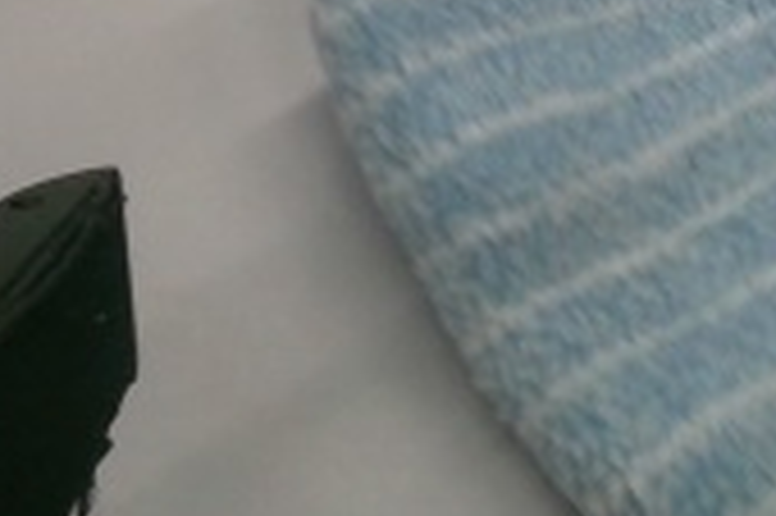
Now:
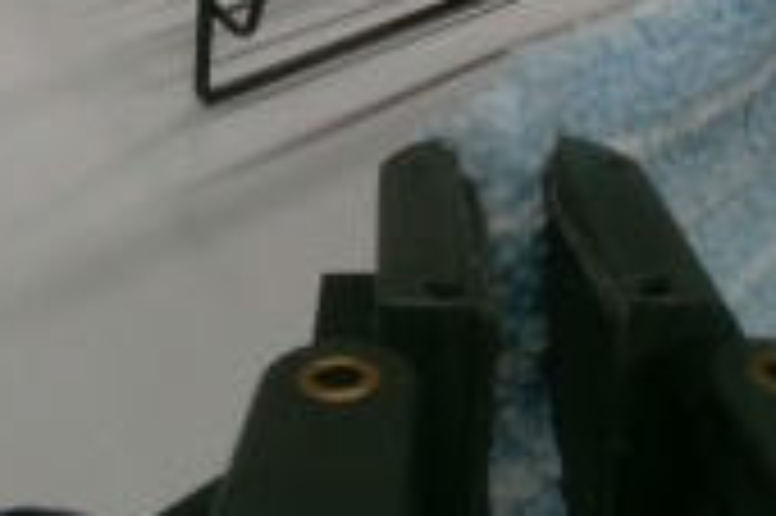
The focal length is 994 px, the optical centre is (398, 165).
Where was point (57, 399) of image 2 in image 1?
[194, 1]
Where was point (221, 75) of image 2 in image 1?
out of view
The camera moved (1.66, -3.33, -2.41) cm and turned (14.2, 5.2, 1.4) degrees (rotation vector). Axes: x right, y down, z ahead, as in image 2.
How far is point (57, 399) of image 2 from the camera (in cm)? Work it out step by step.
Same point in image 1: (194, 1)
Lens distortion: small
With the camera's turn undone = (194, 1) rotated by (-14.2, -5.2, -1.4) degrees = (99, 254)
Shift in y = 254 - 399 = -145 px
Pixels from centre = 254 - 165 = 89 px
Depth = (focal length · move down - pixels from centre · move ahead) / shift = (994 · (-3.33) - 89 · (-2.41)) / (-145) = (-3310.02 - (-214.49)) / (-145) = -3095.53 / (-145) = 21.3 cm
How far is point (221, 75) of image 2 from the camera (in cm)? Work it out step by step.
Same point in image 1: out of view, so can't triangulate
Depth by eye ≈ 29.1 cm
